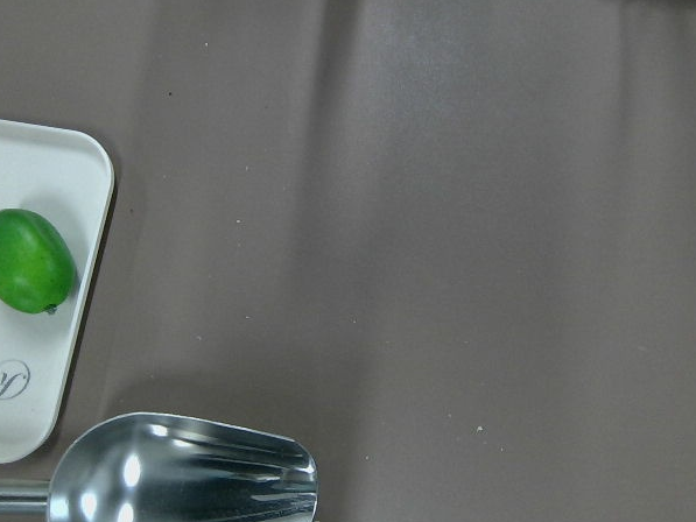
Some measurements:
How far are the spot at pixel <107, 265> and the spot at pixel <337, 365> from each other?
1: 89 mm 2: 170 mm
2

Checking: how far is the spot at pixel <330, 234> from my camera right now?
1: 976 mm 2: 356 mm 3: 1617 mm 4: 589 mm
2

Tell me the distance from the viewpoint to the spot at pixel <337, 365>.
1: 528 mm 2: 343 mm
2

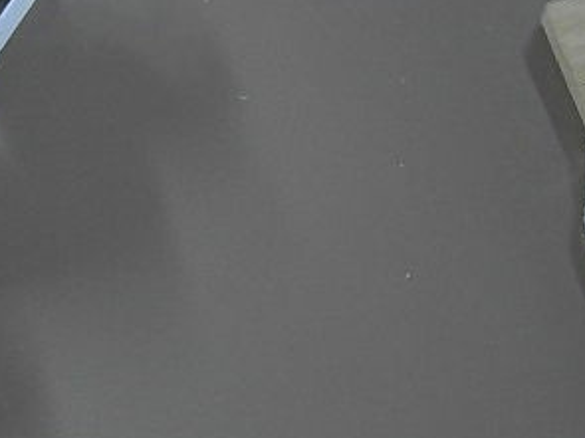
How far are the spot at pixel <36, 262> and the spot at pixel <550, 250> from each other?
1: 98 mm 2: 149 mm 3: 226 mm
3

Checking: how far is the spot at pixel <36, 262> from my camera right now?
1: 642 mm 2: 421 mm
2

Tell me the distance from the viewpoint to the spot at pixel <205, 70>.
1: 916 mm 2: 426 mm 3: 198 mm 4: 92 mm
2

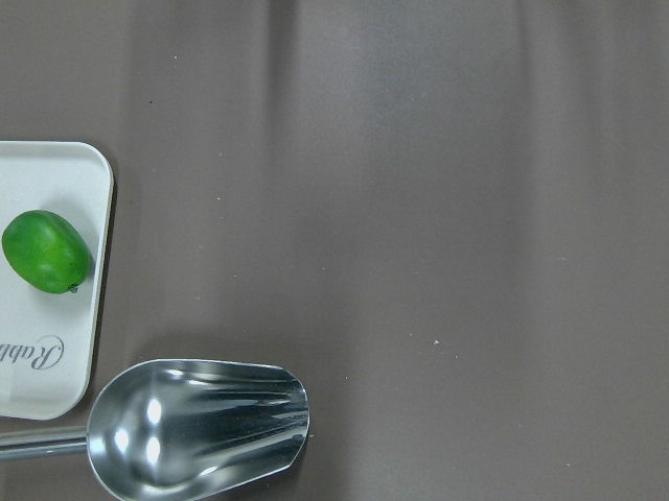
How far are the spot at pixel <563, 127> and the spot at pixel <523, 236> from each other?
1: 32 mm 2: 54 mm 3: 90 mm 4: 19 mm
3

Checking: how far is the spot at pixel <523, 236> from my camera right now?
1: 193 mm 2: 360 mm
2

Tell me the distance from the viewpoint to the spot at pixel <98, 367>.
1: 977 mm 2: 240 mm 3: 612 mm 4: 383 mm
4

